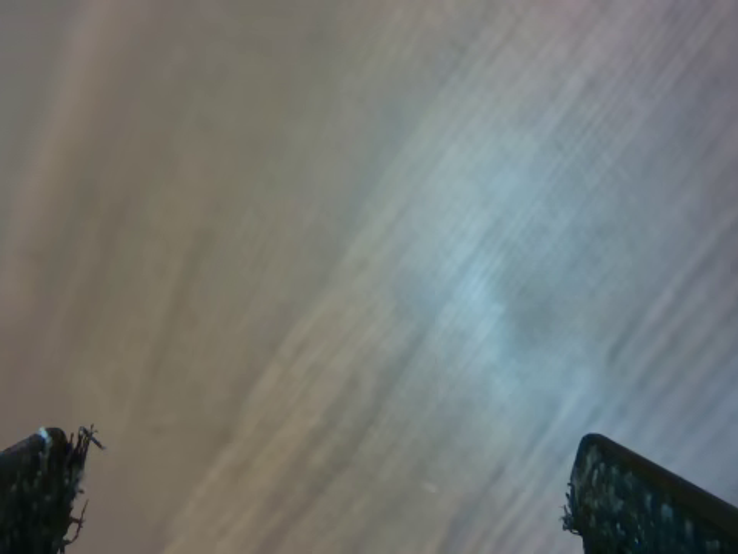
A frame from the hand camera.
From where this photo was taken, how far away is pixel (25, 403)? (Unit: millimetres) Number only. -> 511
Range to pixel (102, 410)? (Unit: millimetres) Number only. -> 458
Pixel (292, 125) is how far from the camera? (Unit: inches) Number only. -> 14
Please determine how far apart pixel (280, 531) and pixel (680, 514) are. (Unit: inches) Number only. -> 14
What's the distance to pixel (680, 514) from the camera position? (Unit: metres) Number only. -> 0.07
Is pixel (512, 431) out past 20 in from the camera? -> no
